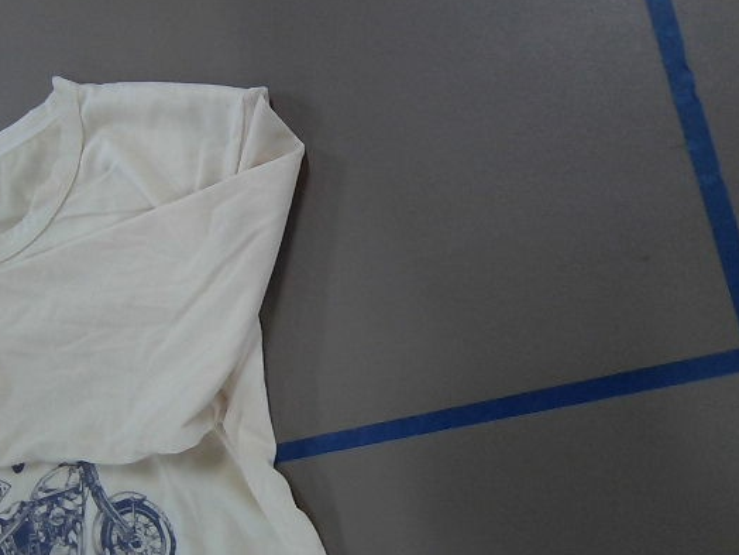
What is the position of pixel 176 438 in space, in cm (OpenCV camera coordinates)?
(-9.8, 8.2, 32.9)

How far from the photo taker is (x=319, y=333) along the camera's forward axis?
341mm

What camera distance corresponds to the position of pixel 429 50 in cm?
33.0

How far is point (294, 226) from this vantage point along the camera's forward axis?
1.148 feet

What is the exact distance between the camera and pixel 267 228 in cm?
33.7

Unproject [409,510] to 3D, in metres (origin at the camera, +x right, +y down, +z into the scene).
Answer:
(0.020, 0.116, 0.322)

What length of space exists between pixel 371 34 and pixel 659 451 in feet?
0.803

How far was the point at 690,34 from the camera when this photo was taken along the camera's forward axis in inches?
11.49

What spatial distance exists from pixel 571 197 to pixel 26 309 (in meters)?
0.326

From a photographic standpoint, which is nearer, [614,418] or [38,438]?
[614,418]

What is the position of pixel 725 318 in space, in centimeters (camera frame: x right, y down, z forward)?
(15.3, 1.8, 28.2)

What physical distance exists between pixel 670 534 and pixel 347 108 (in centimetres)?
25.4

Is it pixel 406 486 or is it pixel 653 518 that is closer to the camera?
pixel 653 518

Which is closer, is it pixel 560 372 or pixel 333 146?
pixel 560 372

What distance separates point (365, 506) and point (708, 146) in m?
0.233

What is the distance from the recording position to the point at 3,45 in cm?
42.3

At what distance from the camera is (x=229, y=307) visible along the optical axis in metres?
0.339

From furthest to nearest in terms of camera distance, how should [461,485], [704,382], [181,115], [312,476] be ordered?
[181,115] > [312,476] > [461,485] > [704,382]

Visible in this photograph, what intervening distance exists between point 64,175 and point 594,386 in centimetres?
32.6

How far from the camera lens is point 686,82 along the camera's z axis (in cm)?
29.2

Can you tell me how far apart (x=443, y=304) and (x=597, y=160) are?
0.097 m

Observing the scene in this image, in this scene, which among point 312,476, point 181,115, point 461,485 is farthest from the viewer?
point 181,115

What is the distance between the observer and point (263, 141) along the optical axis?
1.134 feet
